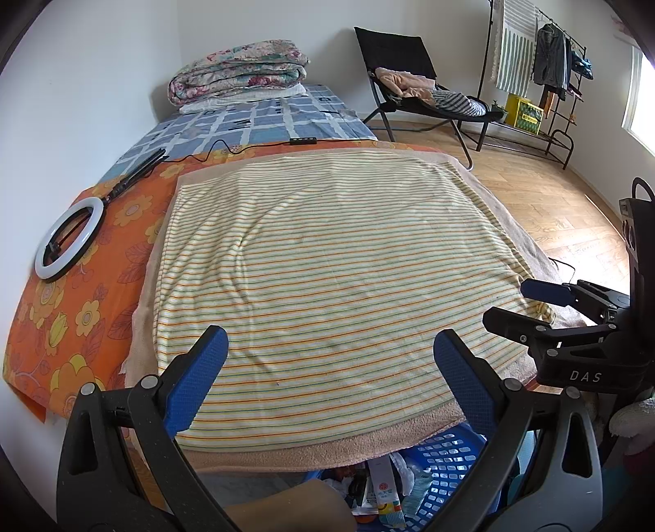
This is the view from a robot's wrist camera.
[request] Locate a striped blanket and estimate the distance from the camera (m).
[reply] (328, 262), 0.31 m
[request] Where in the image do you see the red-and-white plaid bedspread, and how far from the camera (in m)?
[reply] I can't find the red-and-white plaid bedspread in this picture.
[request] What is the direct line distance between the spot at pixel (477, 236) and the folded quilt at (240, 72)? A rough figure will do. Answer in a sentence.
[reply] That's roughly 1.26 m.
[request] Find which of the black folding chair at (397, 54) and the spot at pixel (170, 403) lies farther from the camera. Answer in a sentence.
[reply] It would be the black folding chair at (397, 54).
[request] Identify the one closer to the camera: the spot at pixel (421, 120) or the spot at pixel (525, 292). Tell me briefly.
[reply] The spot at pixel (525, 292), I think.
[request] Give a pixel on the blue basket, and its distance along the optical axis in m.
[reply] (446, 458), 0.27 m
